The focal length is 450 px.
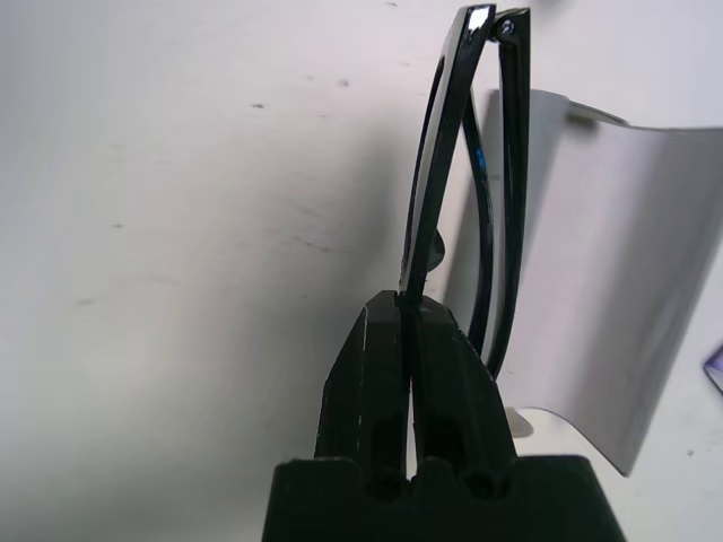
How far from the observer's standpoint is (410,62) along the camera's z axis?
172 millimetres

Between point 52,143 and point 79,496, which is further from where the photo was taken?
point 79,496

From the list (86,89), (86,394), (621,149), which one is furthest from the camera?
(621,149)

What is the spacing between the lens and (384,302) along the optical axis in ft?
0.399

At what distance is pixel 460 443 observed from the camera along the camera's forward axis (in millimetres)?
74

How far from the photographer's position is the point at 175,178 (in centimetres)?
16.2

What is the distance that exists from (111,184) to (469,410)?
144 millimetres

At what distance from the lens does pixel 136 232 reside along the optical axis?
0.164 meters

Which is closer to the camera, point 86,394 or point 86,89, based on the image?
point 86,89

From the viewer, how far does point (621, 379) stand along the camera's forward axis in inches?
7.94

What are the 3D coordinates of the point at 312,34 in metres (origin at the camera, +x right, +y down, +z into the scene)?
(-0.016, -0.085, 0.160)

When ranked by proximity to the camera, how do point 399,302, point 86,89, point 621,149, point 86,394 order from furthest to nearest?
1. point 621,149
2. point 86,394
3. point 86,89
4. point 399,302

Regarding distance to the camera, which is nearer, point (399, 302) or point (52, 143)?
point (399, 302)

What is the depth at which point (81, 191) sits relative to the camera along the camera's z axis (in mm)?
155

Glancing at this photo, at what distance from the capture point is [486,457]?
0.070 m

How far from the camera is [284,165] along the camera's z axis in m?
0.171

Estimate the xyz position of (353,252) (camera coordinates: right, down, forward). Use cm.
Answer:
(-0.1, -0.7, 19.1)

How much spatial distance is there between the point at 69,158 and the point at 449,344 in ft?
0.462

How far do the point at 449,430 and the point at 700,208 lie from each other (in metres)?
0.164

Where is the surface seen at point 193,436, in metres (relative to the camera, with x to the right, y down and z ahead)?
(-0.072, 0.074, 0.197)

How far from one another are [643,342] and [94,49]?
240 mm

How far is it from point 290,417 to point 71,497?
0.099 m

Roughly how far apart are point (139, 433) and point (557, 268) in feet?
0.686
